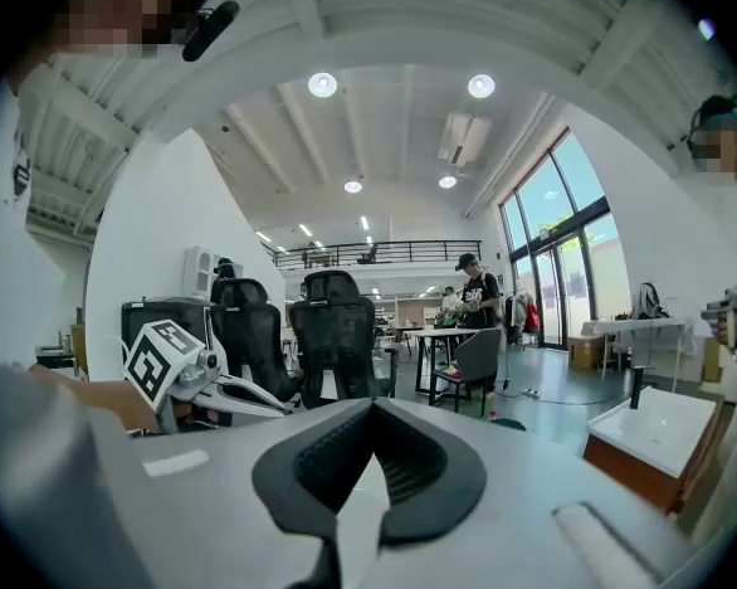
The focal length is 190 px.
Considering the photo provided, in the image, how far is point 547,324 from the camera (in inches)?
131.21

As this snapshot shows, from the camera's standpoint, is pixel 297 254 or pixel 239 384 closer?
pixel 239 384

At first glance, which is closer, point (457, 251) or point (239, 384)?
point (239, 384)

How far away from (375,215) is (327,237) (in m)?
1.778

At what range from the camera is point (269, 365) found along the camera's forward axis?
104.9 cm

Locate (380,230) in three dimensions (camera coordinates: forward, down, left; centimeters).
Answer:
(630.8, -216.7, -39.7)

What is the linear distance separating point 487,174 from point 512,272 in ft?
9.552

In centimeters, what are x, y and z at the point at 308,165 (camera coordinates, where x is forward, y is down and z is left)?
(519.6, -400.8, 186.3)

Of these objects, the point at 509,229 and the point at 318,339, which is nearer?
the point at 318,339

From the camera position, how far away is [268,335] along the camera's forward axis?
1.019 m

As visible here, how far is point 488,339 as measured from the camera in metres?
1.213

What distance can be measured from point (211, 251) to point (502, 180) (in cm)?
666.4

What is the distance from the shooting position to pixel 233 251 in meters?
2.829

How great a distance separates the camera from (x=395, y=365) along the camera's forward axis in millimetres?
1141

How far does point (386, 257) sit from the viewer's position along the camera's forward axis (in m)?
6.337

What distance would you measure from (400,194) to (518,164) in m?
3.686

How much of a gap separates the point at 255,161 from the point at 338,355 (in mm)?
6469

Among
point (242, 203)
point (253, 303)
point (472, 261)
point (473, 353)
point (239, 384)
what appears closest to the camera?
point (239, 384)

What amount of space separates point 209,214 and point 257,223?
433.9 cm

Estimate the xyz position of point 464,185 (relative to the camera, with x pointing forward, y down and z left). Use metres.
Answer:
(5.505, -3.697, -3.182)

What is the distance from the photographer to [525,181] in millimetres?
3678

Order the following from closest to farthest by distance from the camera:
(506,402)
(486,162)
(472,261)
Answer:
(506,402), (472,261), (486,162)

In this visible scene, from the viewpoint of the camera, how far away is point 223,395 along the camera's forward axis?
0.564 ft
